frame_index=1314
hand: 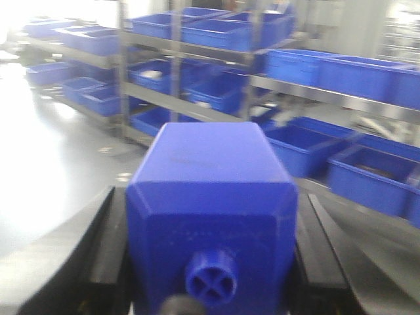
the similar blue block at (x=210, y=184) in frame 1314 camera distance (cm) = 8.0
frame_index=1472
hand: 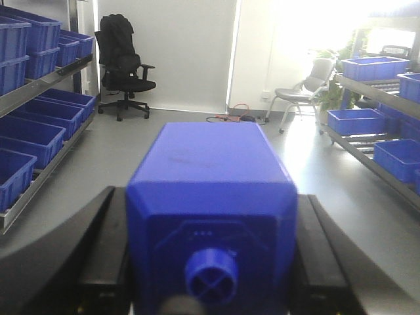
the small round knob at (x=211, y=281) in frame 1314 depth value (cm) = 7.6
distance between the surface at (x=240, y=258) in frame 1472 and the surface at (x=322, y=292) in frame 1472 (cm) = 1.9
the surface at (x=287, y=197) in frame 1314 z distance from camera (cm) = 7.8
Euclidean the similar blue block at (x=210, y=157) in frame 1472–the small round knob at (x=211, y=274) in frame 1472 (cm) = 3.2
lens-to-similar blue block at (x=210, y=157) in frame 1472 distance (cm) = 9.4
